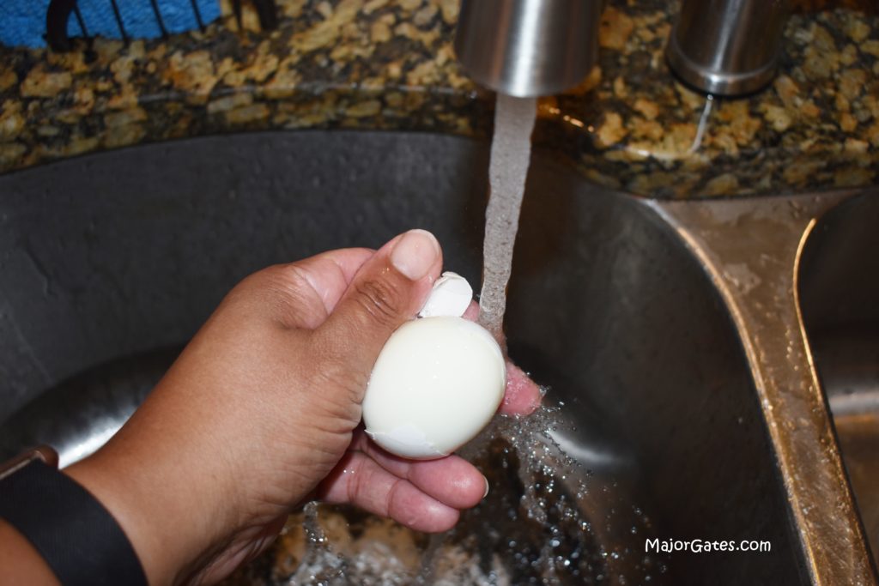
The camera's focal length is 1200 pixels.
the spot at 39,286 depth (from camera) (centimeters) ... 46
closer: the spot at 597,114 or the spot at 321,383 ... spot at 321,383
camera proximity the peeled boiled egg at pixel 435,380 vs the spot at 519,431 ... peeled boiled egg at pixel 435,380
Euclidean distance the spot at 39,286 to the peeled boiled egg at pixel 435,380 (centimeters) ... 18
